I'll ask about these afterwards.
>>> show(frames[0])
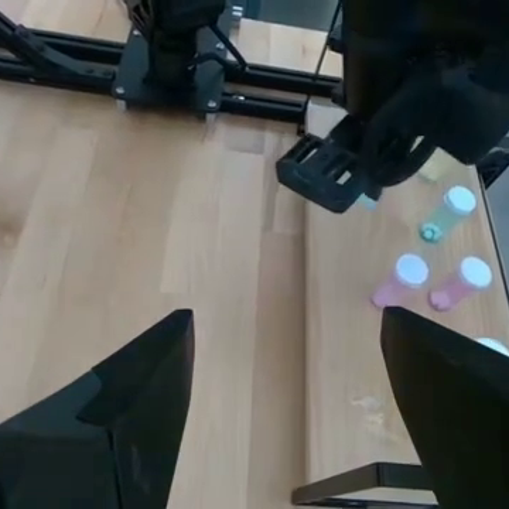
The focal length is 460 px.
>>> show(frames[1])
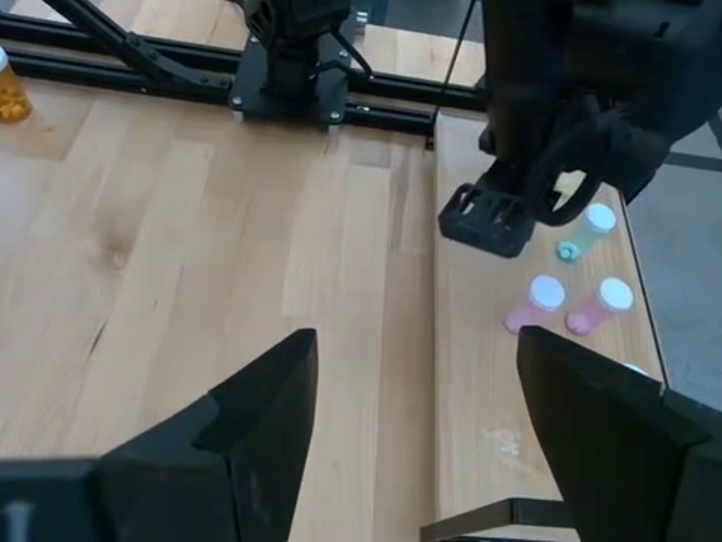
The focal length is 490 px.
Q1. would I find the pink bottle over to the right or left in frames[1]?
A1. right

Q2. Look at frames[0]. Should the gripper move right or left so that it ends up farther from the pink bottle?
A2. left

